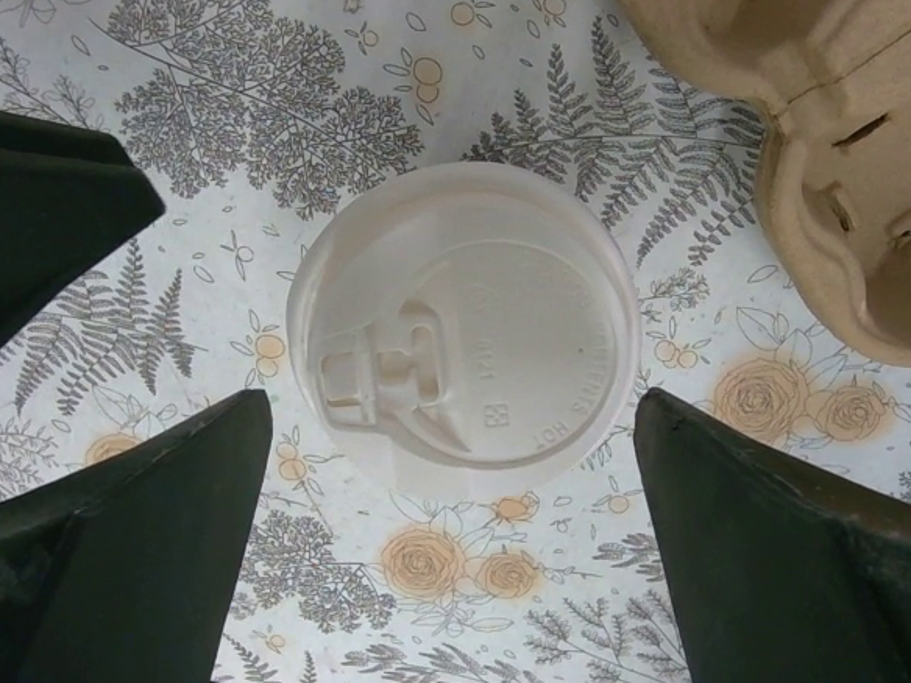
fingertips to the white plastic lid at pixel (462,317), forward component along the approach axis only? Looks like 0.8 inches.
